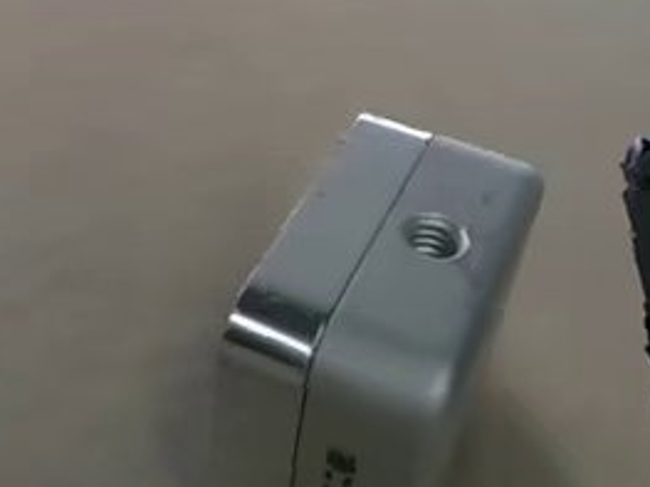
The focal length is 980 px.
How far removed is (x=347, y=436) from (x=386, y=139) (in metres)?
0.040

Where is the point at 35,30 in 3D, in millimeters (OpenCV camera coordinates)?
(-60, -44, 194)

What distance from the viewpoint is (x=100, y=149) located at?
0.166 metres

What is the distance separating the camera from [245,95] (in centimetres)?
18.1

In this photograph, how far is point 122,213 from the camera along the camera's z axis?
153 mm

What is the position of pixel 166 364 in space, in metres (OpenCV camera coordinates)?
(-0.021, 0.016, 0.132)

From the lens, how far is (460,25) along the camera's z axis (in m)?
0.206

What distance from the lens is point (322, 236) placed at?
0.111 metres

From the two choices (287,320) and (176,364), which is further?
(176,364)

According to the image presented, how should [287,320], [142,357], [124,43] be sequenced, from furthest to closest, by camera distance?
1. [124,43]
2. [142,357]
3. [287,320]

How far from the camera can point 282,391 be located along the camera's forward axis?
0.336ft

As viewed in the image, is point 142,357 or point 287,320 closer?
point 287,320

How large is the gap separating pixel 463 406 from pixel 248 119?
3.22 inches

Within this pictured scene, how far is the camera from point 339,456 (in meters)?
0.104

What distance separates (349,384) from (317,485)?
0.59 inches

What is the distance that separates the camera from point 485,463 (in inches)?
5.02

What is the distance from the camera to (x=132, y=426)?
0.125 metres

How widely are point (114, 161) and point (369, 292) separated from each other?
0.073 meters

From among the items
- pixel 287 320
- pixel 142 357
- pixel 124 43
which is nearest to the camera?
pixel 287 320

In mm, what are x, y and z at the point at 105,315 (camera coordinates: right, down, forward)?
(-31, 10, 136)

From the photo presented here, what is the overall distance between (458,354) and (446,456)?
17 mm

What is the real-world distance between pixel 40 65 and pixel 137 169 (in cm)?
3.9
